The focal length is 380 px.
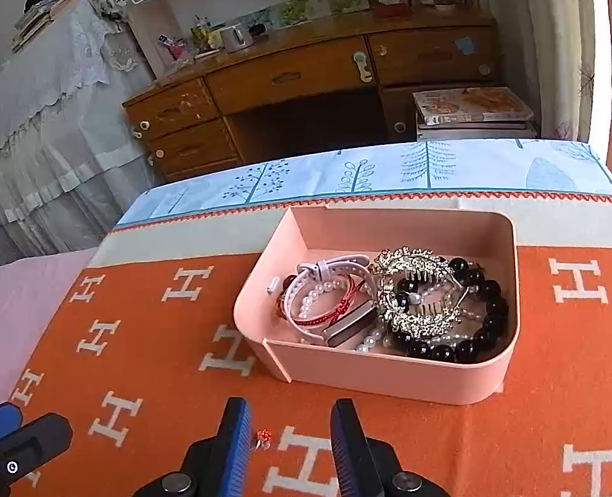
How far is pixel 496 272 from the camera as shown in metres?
0.250

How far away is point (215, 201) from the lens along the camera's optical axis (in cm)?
47.4

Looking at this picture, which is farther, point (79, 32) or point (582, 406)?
point (79, 32)

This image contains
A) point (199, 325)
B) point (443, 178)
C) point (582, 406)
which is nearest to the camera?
point (582, 406)

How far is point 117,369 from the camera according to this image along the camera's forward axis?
0.300 meters

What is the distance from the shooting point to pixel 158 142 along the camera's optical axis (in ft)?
4.130

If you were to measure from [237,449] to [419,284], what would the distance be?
20.2 cm

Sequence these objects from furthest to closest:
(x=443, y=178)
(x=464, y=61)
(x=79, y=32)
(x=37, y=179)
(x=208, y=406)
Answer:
(x=37, y=179) → (x=79, y=32) → (x=464, y=61) → (x=443, y=178) → (x=208, y=406)

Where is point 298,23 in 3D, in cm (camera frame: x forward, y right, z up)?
(134.7, -1.9, 93.1)

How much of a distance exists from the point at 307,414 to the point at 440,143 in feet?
1.165

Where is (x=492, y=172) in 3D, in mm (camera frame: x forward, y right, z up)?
(361, 195, 87)

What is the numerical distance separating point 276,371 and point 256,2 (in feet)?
5.175

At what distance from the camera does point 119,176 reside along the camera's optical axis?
51.13 inches

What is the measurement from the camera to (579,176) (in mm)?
323

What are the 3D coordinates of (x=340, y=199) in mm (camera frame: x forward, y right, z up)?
(387, 36, 51)

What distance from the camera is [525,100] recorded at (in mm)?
756

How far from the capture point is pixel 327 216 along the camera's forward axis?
0.995 feet

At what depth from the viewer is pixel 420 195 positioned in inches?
13.98

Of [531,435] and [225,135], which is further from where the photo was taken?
[225,135]

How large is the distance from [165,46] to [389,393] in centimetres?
158.8

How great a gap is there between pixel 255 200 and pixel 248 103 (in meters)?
0.783

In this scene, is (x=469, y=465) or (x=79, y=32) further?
(x=79, y=32)

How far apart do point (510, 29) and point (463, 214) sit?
821mm
